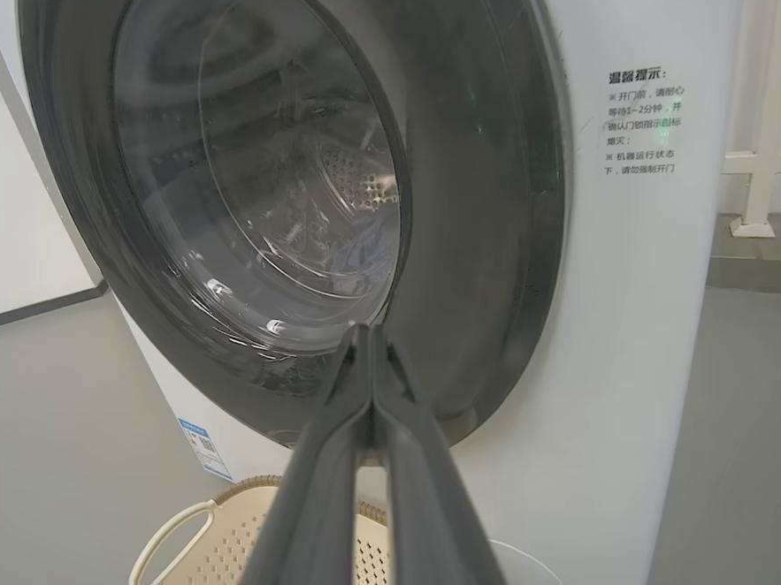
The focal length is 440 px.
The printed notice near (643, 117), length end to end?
4cm
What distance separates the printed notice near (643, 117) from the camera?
18cm
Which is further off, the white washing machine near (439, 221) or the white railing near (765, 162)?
The white railing
